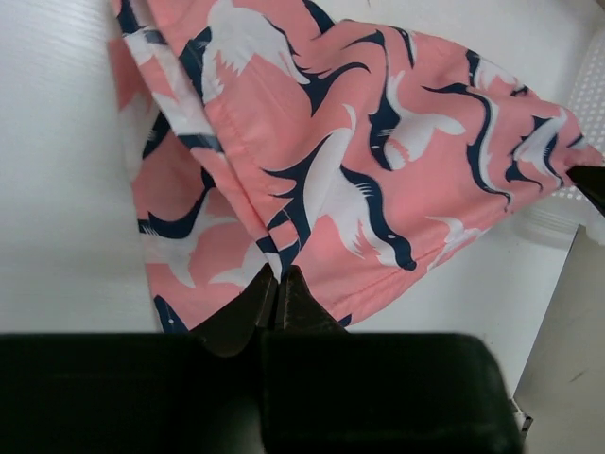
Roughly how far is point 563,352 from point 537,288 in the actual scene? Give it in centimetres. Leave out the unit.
15.6
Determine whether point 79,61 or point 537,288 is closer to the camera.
point 79,61
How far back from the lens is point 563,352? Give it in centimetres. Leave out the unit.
73.9
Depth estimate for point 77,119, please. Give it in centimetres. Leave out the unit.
29.2
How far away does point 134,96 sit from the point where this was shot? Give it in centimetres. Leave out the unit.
30.6
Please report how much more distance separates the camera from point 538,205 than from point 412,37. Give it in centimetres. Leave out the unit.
23.4
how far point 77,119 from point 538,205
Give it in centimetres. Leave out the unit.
67.7
